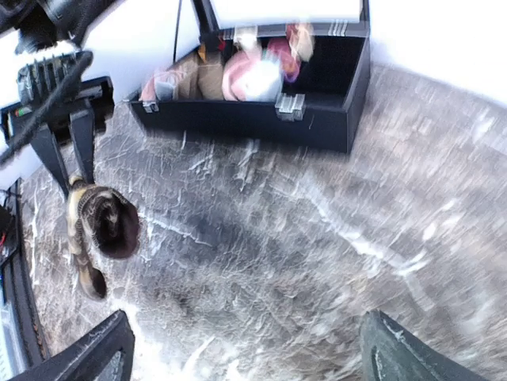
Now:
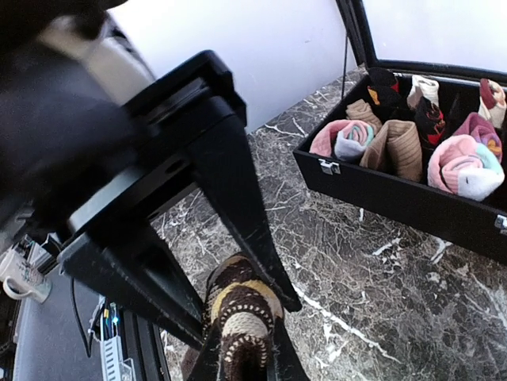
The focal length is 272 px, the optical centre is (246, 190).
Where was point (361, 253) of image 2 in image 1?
[179, 171]
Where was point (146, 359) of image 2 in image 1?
[20, 301]
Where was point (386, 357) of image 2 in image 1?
[198, 243]
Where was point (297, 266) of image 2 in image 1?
[129, 191]
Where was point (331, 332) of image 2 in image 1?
[153, 232]
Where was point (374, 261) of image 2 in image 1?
[189, 174]
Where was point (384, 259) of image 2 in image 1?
[197, 171]
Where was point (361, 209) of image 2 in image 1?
[183, 141]
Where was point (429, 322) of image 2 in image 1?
[236, 210]
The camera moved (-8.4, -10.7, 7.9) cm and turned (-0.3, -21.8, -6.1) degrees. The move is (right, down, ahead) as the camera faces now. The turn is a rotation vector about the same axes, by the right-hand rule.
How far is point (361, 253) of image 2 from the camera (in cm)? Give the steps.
Same point in image 1: (179, 171)
Lens distortion: too large to triangulate
Depth ≈ 30.1 cm
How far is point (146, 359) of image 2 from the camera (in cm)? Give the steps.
Same point in image 1: (20, 301)
Lens distortion: too large to triangulate
Depth ≈ 31.6 cm
